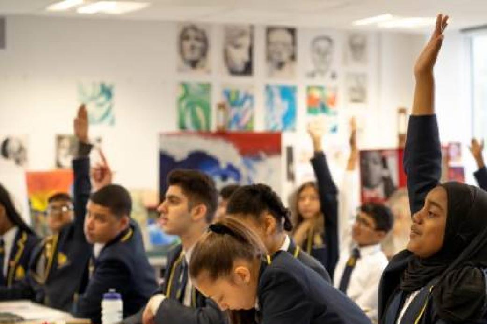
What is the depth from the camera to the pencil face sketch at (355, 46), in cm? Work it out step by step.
Edge pixels: (356, 32), (356, 64)
Real size across the line of sight: about 34.3 cm
Size in pixels = 64 - 32 = 32 px
Focal length: about 1050 px
Depth = focal length * real size / size in pixels = 1050 * 34.3 / 32 = 1125.5 cm
